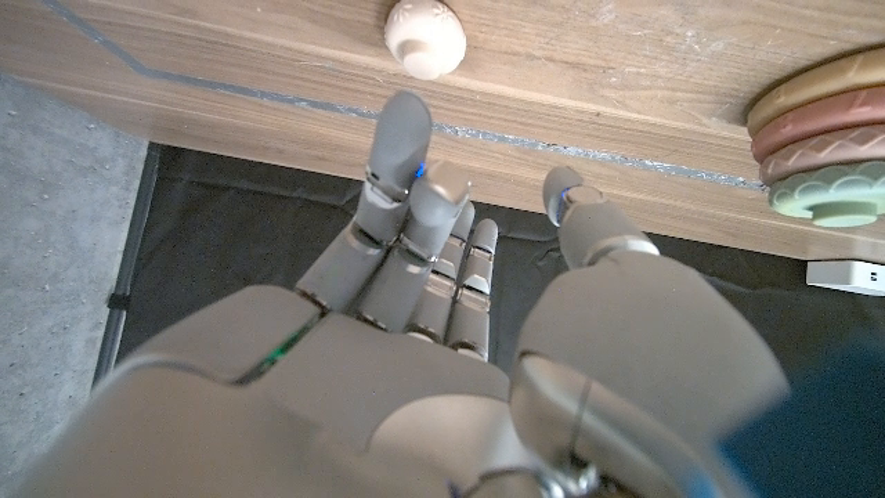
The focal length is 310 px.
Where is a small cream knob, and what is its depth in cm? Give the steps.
Location: (425, 33)
Endpoints: (385, 40), (466, 40)
Span in pixels = 466 - 385 = 81 px
Physical span ≈ 5.0 cm
Distance from the camera = focal length × physical span / span in pixels = 310 × 5.0 / 81 = 19.1 cm
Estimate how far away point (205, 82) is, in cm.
31.2
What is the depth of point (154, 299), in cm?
54.3
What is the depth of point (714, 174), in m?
0.332
